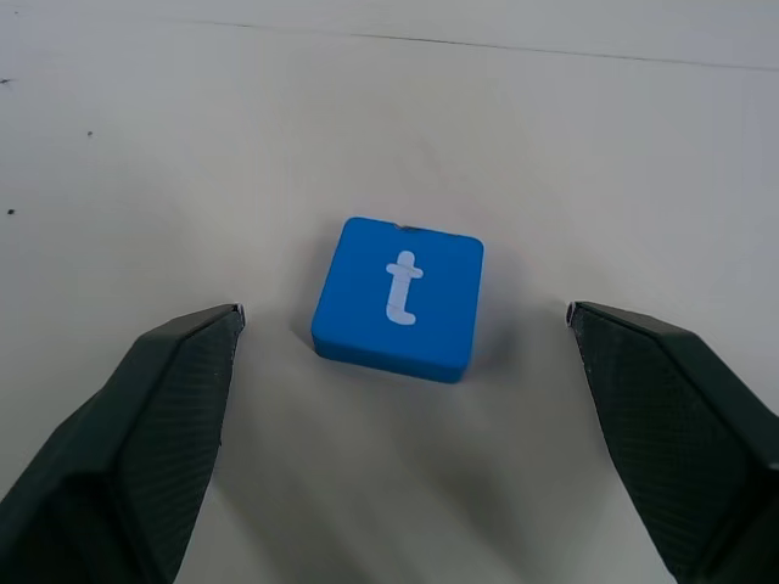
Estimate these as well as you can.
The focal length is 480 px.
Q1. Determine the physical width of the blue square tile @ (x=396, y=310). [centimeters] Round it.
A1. 3 centimeters

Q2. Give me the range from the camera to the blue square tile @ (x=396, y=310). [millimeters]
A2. 95 millimeters

